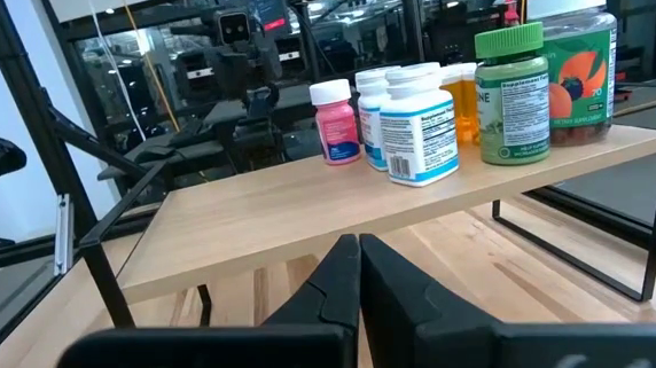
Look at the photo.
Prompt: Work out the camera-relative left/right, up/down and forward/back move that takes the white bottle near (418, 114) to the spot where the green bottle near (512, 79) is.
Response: 6.5 cm right, 2.4 cm up and 0.0 cm forward

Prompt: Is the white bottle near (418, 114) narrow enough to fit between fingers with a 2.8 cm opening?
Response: No

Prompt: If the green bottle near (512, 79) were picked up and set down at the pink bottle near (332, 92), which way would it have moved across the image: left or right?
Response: Left

